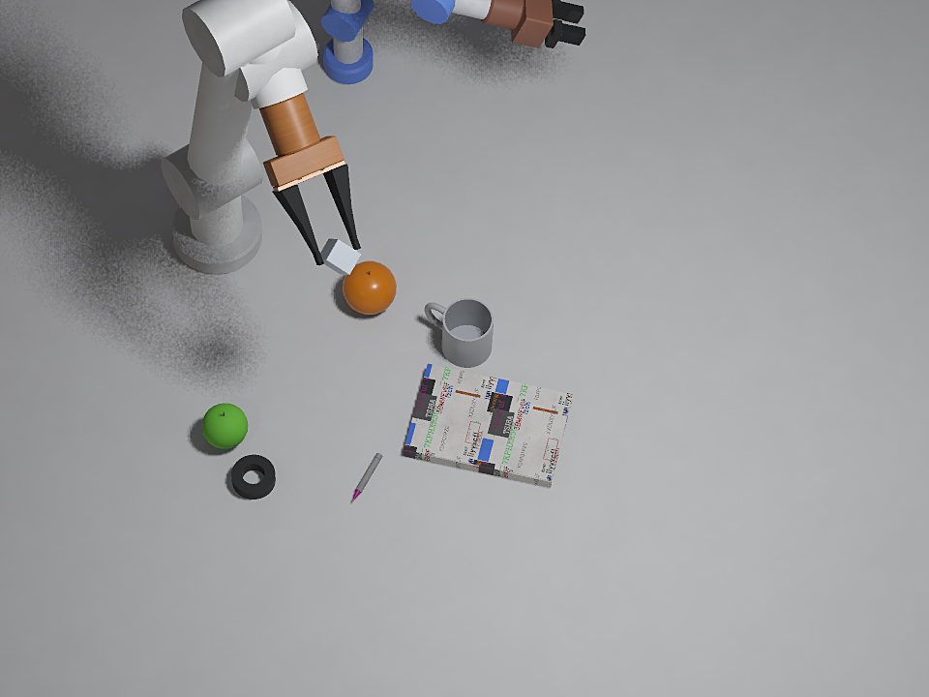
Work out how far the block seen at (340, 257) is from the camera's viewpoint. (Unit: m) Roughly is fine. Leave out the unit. 4.0
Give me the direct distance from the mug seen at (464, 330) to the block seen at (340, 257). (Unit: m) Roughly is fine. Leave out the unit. 0.4
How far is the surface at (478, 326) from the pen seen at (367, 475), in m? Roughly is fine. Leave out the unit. 0.3
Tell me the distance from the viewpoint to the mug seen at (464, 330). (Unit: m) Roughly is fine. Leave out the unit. 4.3
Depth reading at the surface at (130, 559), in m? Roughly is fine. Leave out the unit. 4.1
